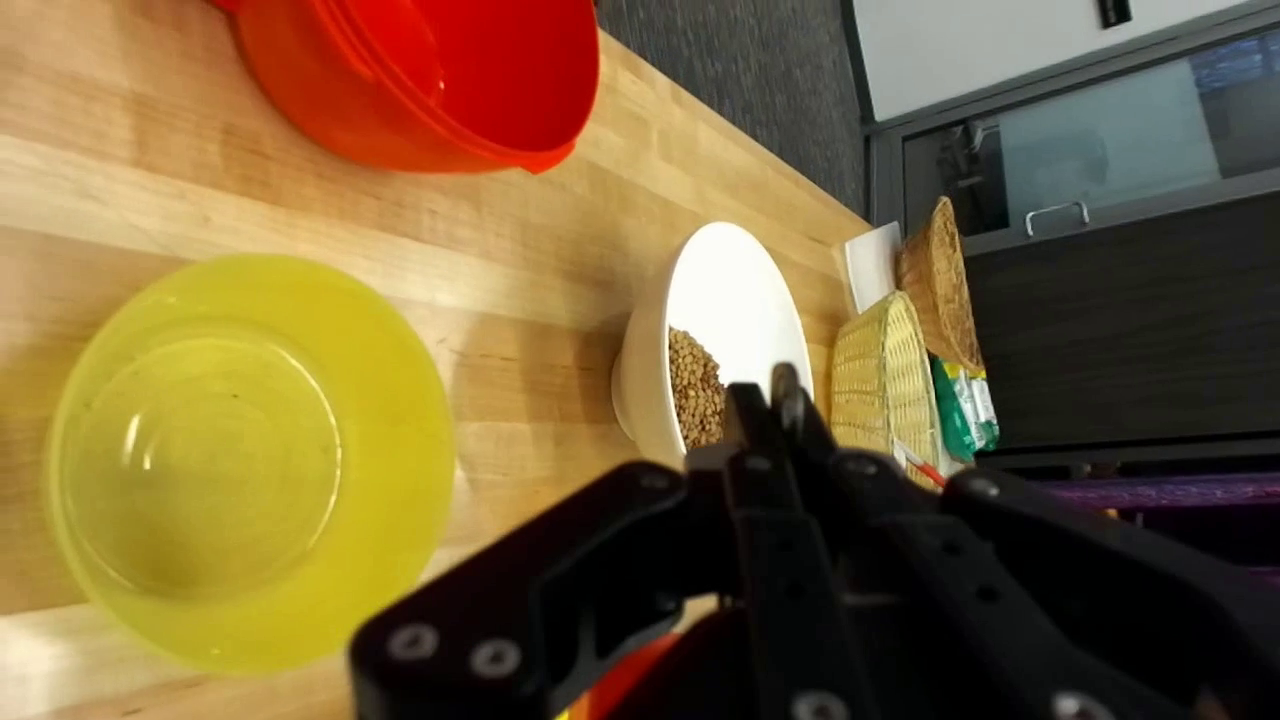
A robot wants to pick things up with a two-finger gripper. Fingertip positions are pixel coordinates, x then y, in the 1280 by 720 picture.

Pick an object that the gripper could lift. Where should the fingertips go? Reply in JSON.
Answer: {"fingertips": [[234, 242], [247, 349]]}

